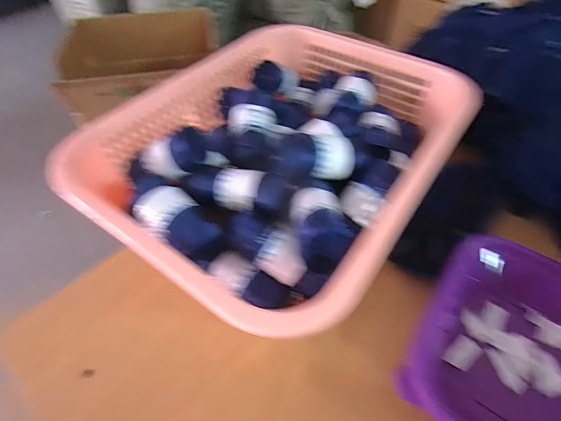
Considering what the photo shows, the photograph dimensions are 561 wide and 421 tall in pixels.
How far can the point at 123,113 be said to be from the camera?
0.354m

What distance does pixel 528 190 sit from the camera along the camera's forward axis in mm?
361

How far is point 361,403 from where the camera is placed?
0.881ft

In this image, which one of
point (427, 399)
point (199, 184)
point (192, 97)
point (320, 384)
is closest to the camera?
point (427, 399)

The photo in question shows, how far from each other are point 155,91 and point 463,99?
0.335 metres

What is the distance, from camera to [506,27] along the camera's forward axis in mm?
355

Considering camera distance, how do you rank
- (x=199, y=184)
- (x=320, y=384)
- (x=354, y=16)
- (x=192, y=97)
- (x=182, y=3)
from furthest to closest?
(x=354, y=16) > (x=182, y=3) > (x=192, y=97) > (x=199, y=184) > (x=320, y=384)

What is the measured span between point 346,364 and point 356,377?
0.041ft

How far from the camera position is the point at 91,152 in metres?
0.331

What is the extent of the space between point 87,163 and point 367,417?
337mm

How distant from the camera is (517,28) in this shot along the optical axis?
0.350 meters

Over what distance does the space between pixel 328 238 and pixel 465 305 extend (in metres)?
0.167

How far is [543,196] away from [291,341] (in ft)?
0.990

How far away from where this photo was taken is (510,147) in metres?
0.370

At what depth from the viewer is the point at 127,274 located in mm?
327

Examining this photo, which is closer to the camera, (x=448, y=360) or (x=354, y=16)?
(x=448, y=360)

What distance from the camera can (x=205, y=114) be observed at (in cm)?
42.3

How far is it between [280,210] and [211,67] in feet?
0.764

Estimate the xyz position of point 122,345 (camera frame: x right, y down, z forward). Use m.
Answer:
(-0.139, 0.119, 0.296)

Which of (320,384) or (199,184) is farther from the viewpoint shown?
(199,184)

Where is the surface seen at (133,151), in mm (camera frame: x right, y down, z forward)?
(-156, -63, 356)

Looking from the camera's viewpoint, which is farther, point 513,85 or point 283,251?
point 513,85

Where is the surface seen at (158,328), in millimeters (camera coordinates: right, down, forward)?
(-111, 107, 304)
